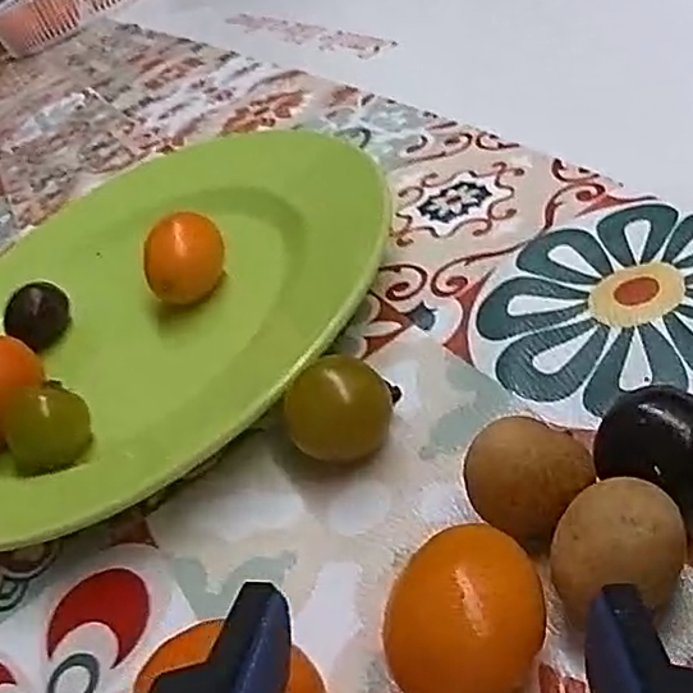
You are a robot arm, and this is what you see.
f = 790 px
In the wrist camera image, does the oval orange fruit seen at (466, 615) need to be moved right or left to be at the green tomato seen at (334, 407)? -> left
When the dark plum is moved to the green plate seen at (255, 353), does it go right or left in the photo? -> left
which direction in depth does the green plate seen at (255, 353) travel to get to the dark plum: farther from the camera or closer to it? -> closer
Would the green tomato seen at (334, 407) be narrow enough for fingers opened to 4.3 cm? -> yep
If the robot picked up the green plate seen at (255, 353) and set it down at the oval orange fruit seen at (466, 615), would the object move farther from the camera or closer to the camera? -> closer
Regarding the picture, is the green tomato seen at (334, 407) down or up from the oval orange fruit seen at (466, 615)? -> up
